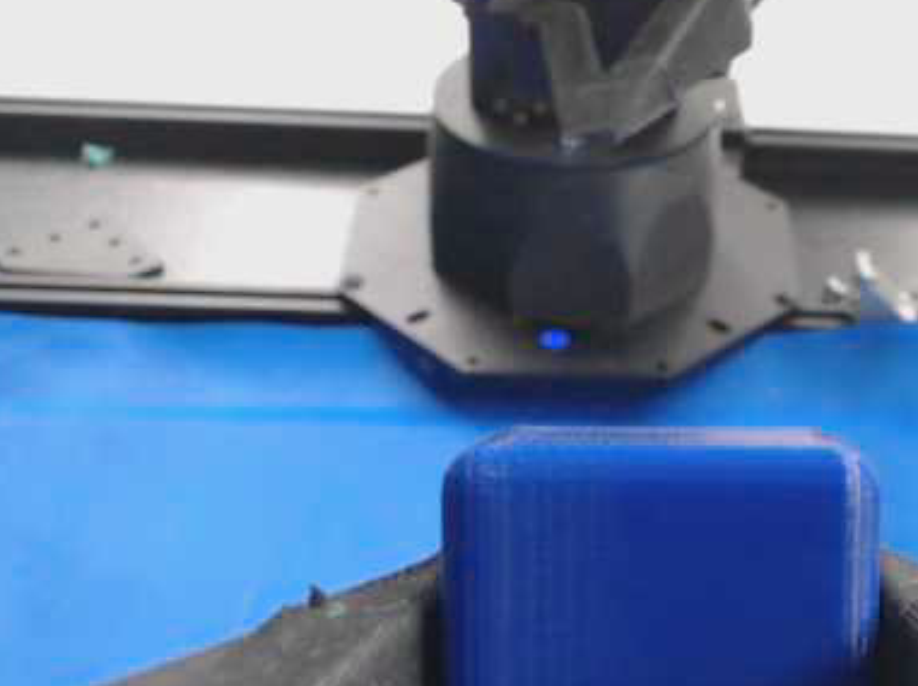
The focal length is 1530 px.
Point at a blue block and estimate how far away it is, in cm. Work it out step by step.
Position in the image: (661, 651)
Opposite edges: (439, 654), (871, 654)
Apparent size = 871 - 439 = 432 px
Physical size: about 4.0 cm
Distance from the camera = focal length * physical size / apparent size = 1530 * 4.0 / 432 = 14.2 cm
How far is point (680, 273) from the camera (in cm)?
66.1
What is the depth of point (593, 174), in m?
0.61
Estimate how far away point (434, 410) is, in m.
0.64
